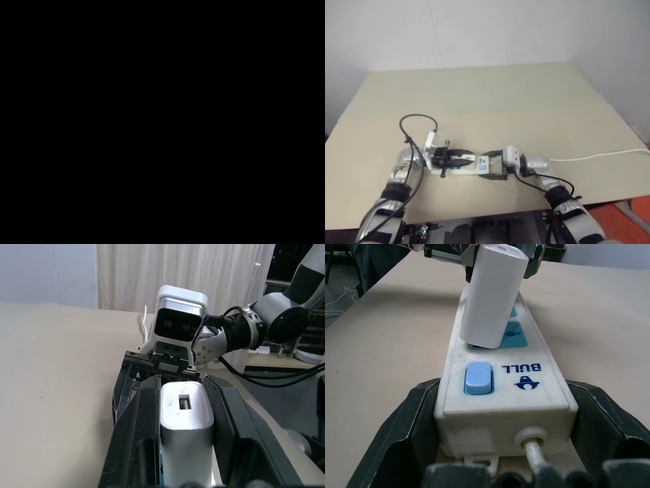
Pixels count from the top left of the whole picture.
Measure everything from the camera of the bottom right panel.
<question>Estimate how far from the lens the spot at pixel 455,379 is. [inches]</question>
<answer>3in</answer>
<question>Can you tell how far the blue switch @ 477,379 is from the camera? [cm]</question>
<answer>8cm</answer>
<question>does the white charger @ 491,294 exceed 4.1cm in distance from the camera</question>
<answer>yep</answer>
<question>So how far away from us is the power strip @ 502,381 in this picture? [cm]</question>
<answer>9cm</answer>
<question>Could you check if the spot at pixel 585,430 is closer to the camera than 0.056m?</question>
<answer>nope</answer>
